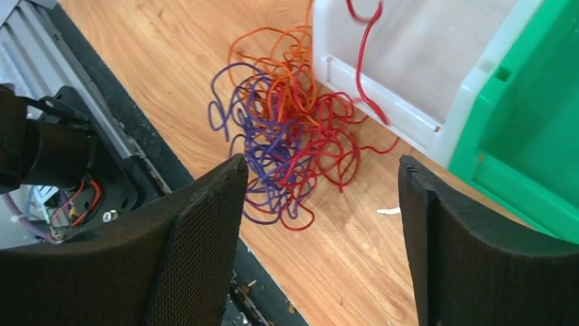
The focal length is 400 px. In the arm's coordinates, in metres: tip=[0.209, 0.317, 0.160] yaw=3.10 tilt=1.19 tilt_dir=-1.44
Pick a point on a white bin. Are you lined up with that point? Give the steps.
White bin: at (413, 125)
Going straight down, the gripper lands at: (412, 196)
Offset right in the image ≈ 0.012 m
Offset up in the image ≈ 0.041 m
Image right, in the arm's axes = (cos(yaw), sin(yaw)) = (cos(3.10), sin(3.10)) = (-0.999, 0.042)
Image up, in the arm's axes = (-sin(yaw), cos(yaw)) = (-0.042, -0.999)
Move = offset right * image right + offset up * image up = 0.012 * (-0.999, 0.042) + 0.041 * (-0.042, -0.999) = (-0.014, -0.040) m
New position = tip + move = (0.209, 0.317) + (-0.014, -0.040) = (0.195, 0.277) m
Length of the move = sqrt((-0.014)^2 + (-0.040)^2) = 0.042 m
Lined up (within 0.02 m)? 0.042 >= 0.02, so no
